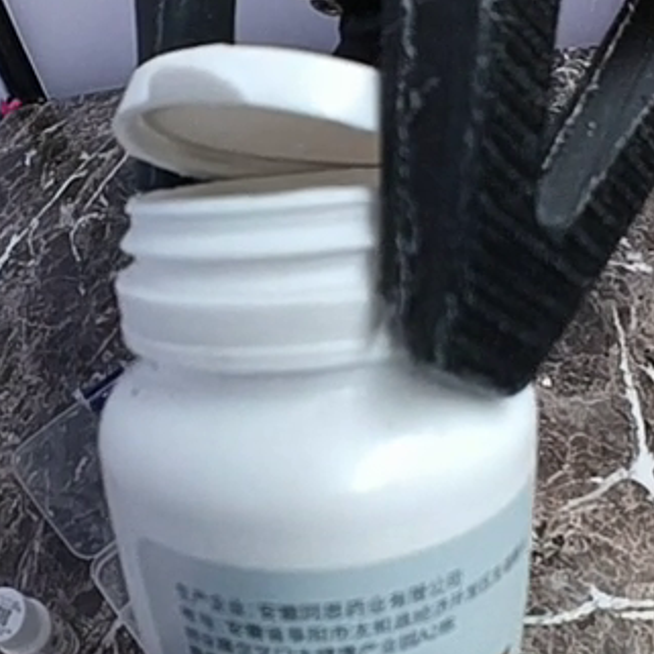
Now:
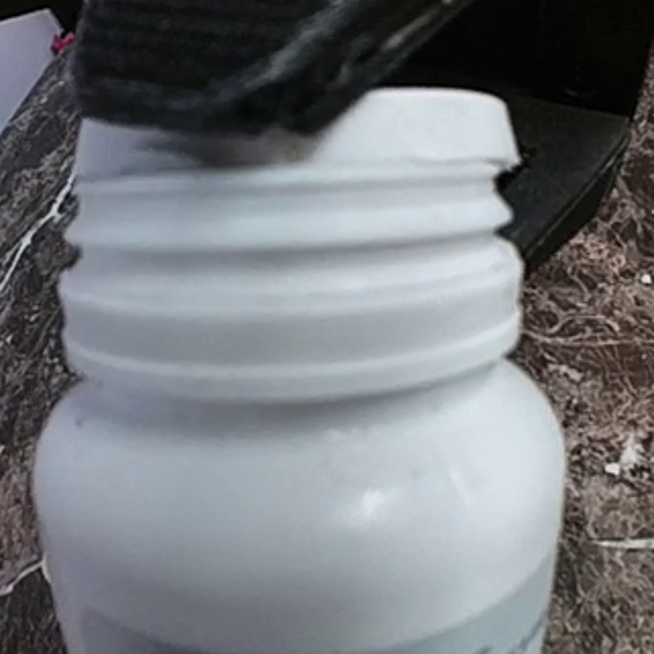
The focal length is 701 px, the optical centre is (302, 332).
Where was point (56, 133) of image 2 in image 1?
out of view
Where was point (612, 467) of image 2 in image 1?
hidden
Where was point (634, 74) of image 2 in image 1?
moved
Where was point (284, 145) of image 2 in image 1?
moved
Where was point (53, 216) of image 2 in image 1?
out of view
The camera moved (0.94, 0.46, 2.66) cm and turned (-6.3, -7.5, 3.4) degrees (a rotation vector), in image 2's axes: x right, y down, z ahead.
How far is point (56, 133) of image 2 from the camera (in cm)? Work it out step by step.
Match in image 1: out of view, so can't triangulate
Estimated depth ~ 57.3 cm
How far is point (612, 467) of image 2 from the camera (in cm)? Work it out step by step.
Match in image 1: hidden, so can't triangulate
Estimated depth ~ 25.4 cm
